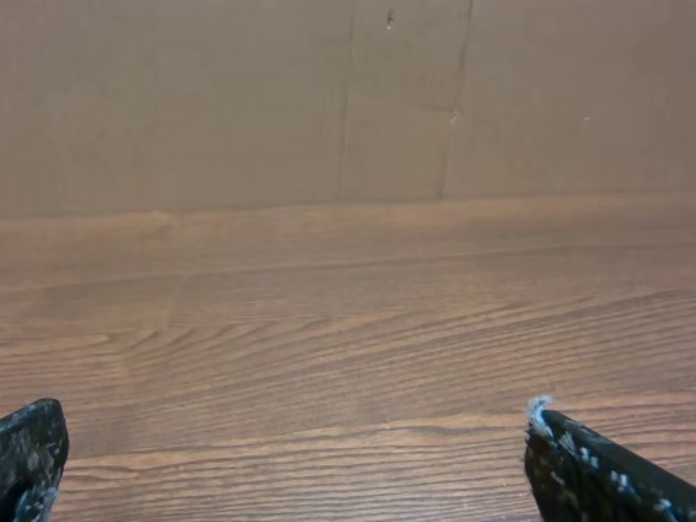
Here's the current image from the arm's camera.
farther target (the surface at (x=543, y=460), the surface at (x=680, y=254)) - The surface at (x=680, y=254)
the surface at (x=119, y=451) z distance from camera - 10.9 inches
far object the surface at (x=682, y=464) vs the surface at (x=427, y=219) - The surface at (x=427, y=219)
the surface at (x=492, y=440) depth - 12.3 inches
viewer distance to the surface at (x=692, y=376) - 15.1 inches
